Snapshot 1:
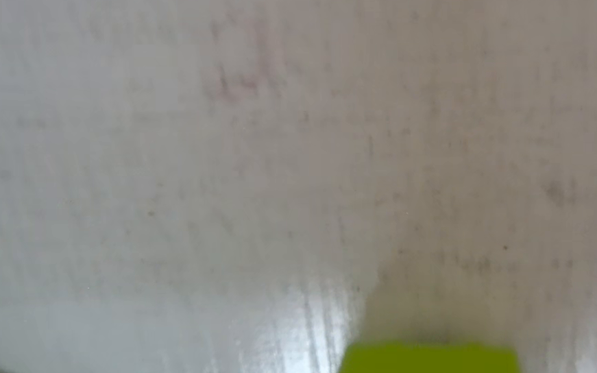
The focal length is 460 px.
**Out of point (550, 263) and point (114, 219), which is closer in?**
point (550, 263)

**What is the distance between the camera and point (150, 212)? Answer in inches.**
4.0 inches

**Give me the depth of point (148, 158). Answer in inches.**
3.8 inches

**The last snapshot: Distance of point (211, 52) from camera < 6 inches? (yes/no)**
yes

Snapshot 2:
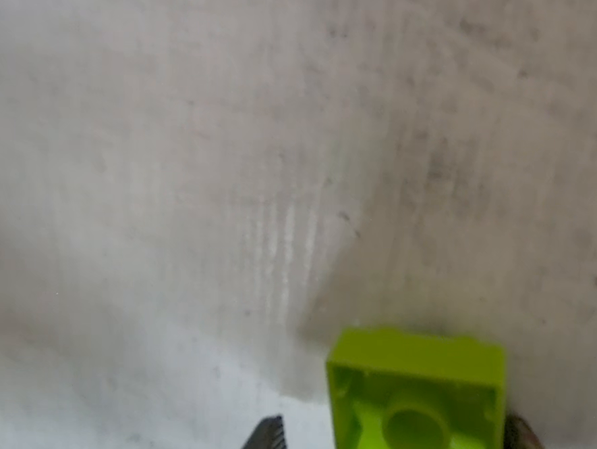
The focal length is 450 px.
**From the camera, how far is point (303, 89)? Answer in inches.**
3.3 inches

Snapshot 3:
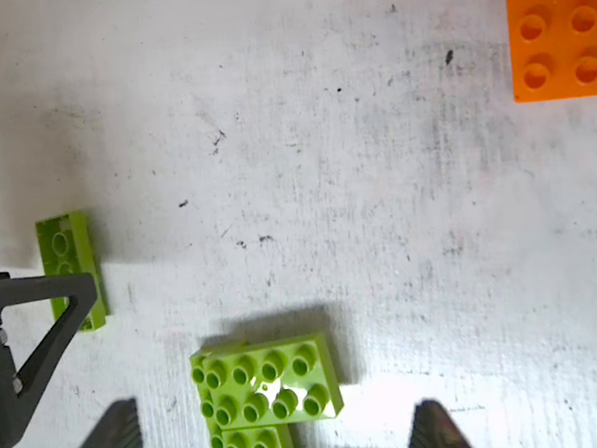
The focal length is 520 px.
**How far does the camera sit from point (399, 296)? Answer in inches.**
9.3 inches

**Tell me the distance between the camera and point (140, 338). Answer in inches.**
12.0 inches

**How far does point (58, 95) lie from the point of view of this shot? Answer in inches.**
11.9 inches

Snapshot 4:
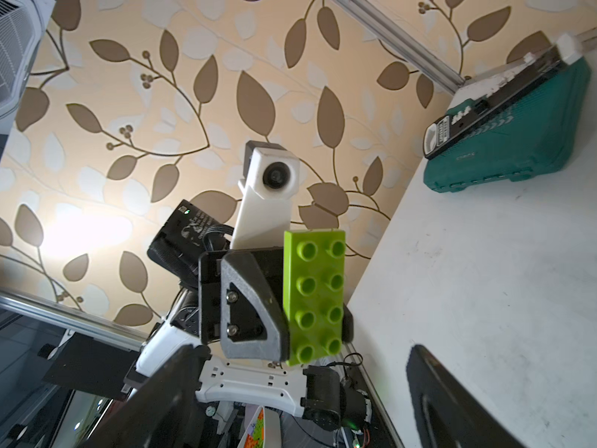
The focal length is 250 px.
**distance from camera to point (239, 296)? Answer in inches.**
7.3 inches

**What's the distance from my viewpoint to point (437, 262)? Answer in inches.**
19.7 inches

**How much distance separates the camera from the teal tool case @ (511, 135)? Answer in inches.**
15.9 inches

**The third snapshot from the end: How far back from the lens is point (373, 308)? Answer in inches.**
3.7 inches

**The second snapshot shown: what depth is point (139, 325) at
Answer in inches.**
4.8 inches

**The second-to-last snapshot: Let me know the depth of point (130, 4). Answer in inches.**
10.6 inches

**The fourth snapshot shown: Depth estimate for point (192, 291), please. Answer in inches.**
11.2 inches

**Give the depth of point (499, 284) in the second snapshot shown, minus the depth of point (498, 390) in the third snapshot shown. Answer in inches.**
-5.7 inches

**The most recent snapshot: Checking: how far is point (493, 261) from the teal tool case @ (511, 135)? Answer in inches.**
7.7 inches

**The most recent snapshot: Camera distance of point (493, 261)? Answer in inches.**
15.7 inches

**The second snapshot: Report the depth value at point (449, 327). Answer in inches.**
3.5 inches

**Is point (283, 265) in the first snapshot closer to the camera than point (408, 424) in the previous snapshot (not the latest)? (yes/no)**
yes

